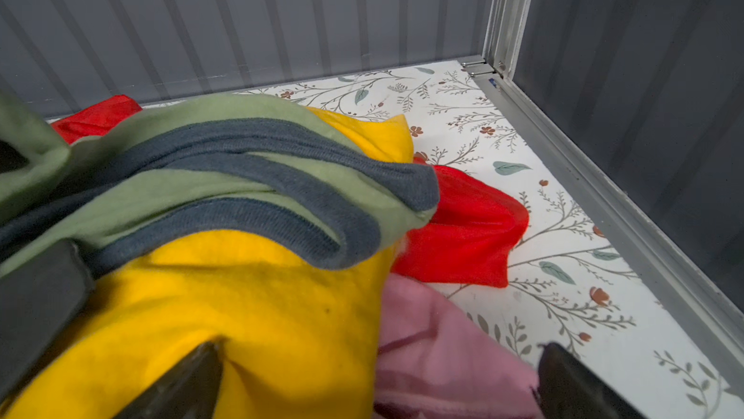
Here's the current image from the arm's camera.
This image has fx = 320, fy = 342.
How far to the left or right of where the gripper is pointing is the yellow garment @ (290, 317)?
1. left 25 mm
2. right 25 mm
1
Do I correct left or right to get aligned with the salmon-pink cloth @ (452, 383)?
1. right
2. left
1
Would you say the end effector should go up or down, in its camera view, to point directly at the salmon-pink cloth @ (452, 383)?
1. down
2. up
1
How far does the arm still need to advance before the fingertips are even with the salmon-pink cloth @ (452, 383)?
1. 33 mm
2. 14 mm
3. 22 mm
4. 49 mm
1
